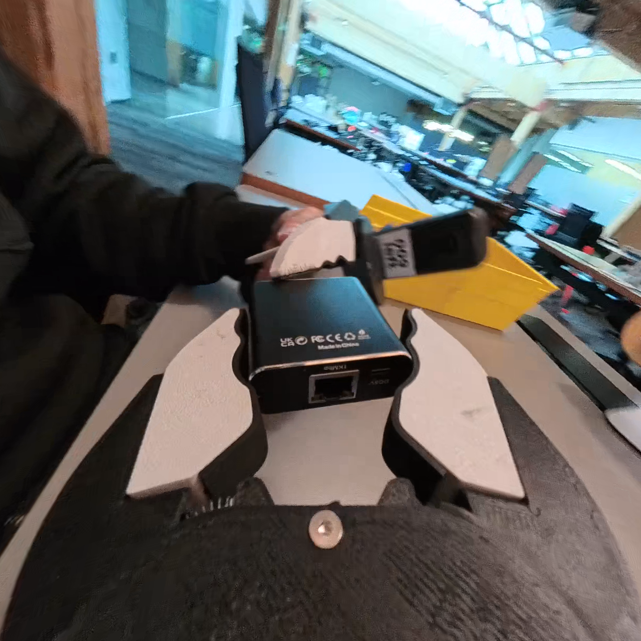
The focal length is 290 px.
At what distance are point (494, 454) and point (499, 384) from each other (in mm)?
26

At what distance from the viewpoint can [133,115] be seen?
3982 millimetres

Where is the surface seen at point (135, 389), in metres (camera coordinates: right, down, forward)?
(-0.131, 0.050, 0.206)

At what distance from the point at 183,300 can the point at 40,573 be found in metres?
0.274

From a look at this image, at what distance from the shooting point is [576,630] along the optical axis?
1.49 inches

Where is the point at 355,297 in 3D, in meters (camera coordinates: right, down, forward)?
(0.015, -0.009, 0.121)

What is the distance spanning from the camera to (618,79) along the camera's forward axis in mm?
4786

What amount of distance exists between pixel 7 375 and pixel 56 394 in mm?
31

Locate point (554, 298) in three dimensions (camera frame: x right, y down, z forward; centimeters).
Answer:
(199.0, -18.3, 239.8)

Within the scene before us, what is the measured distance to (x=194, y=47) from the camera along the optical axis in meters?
4.658

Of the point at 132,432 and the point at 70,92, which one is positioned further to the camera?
the point at 70,92

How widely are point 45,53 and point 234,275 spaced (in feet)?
1.953

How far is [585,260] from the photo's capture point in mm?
1818

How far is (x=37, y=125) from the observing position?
24.3 cm

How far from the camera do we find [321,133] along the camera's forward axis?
8.538 ft

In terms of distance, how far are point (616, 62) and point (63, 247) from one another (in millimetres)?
7849

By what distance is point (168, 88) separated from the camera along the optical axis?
178.93 inches

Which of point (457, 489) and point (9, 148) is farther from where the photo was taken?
point (9, 148)

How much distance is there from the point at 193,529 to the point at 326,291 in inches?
3.67

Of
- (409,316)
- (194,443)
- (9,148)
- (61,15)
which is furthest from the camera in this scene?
(61,15)

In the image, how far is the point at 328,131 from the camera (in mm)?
2831

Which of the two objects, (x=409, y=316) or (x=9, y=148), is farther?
(x=9, y=148)

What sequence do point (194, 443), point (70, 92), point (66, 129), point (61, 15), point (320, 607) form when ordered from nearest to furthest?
point (320, 607) → point (194, 443) → point (66, 129) → point (61, 15) → point (70, 92)
